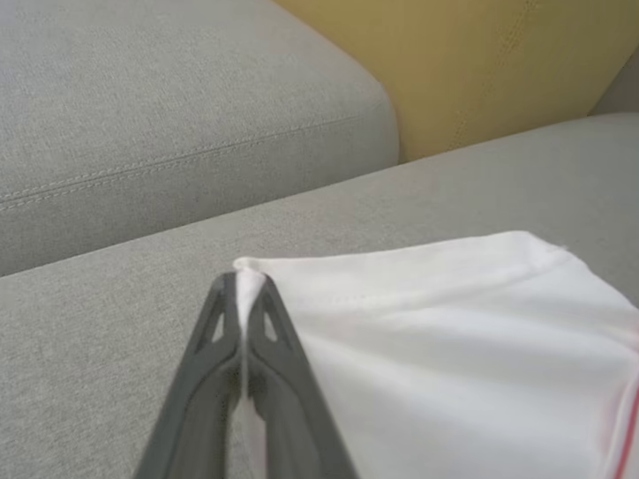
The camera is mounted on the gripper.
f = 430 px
between the surface at x=563, y=80 and the surface at x=278, y=63 which is further from camera
=> surface at x=563, y=80
I'm checking: the surface at x=61, y=228 further than 74 centimetres from the camera? Return a boolean.
=> False
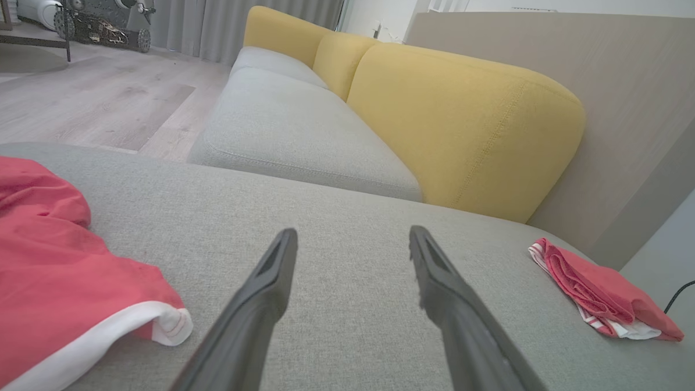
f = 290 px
between the surface at x=262, y=316 and the surface at x=622, y=187 which is further from camera
=> surface at x=622, y=187
I'm checking: the surface at x=186, y=39 further than 720 centimetres from the camera? Return a boolean.
=> False
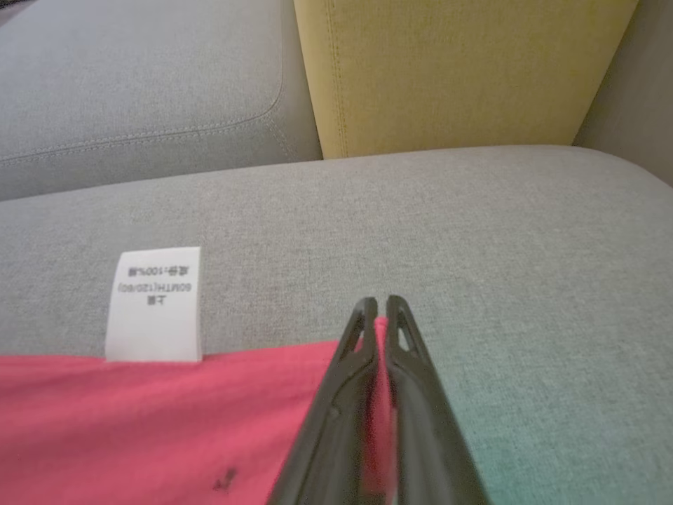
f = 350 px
between the surface at x=225, y=292 and the surface at x=645, y=425 which is further from camera
=> surface at x=225, y=292
I'm checking: the surface at x=484, y=349 further than 22 centimetres from the camera? Return a boolean.
=> False
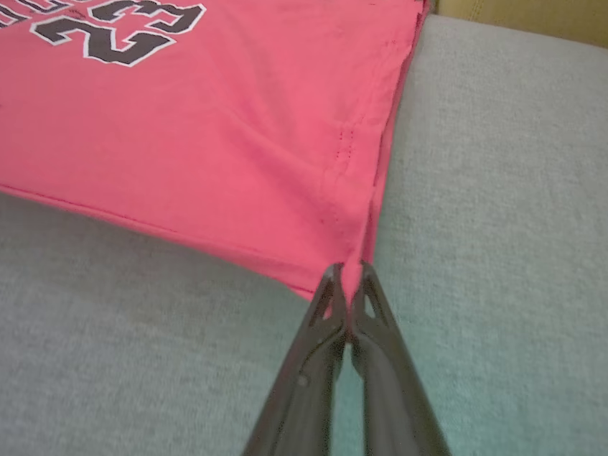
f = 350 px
between the surface at x=54, y=170 and the surface at x=523, y=401 which is further from camera
=> surface at x=54, y=170
I'm checking: the surface at x=240, y=332 further than 20 centimetres from the camera? Return a boolean.
=> False
